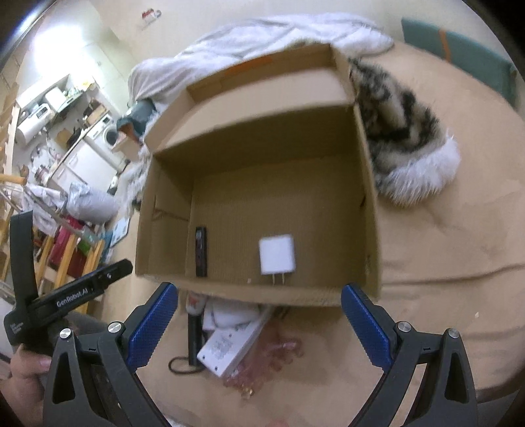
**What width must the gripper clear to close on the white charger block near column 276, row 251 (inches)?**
1.7

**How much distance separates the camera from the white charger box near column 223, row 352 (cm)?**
20.2

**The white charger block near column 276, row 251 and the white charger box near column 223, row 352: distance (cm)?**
13.9

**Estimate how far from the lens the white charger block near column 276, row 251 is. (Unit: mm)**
243

